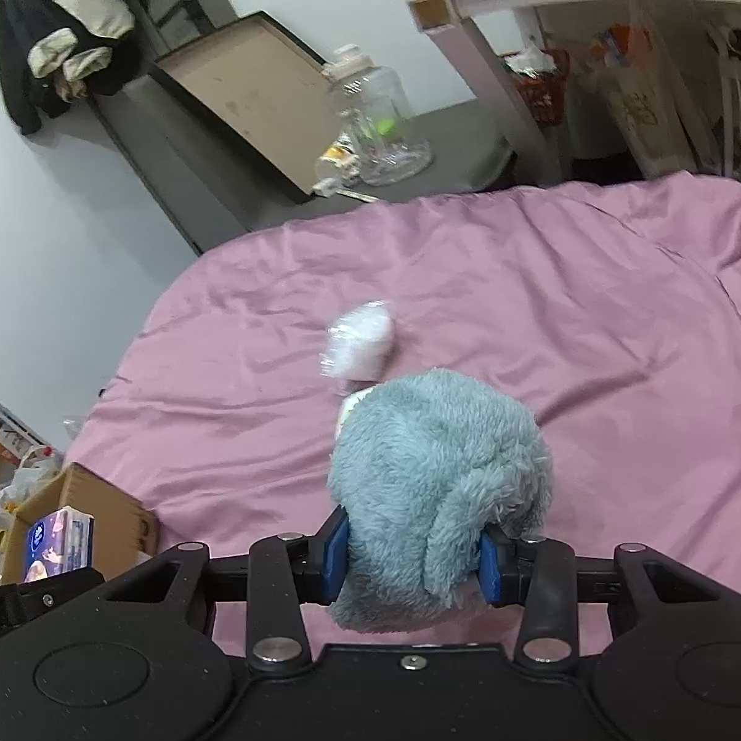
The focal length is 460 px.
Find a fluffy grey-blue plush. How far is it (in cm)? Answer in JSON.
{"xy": [441, 487], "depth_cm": 11.3}
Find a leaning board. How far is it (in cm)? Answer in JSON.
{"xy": [247, 105], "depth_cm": 68.6}
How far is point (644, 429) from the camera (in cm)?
24.8
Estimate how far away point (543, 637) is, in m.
0.06
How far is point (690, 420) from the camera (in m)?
0.24
